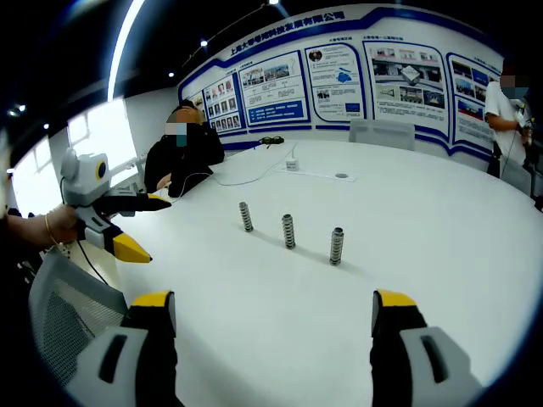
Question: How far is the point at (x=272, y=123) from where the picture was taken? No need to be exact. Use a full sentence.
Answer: The distance from the camera to the point at (x=272, y=123) is 257 cm.

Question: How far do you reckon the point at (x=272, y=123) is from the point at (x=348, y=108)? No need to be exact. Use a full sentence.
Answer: The real-world distance between the point at (x=272, y=123) and the point at (x=348, y=108) is approximately 122 cm.

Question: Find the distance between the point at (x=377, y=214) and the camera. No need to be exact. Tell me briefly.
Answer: The depth at the point at (x=377, y=214) is 32 cm.

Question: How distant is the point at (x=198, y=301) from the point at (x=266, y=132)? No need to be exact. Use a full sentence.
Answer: Measured in 3D, the distance from the point at (x=266, y=132) to the point at (x=198, y=301) is 291 cm.

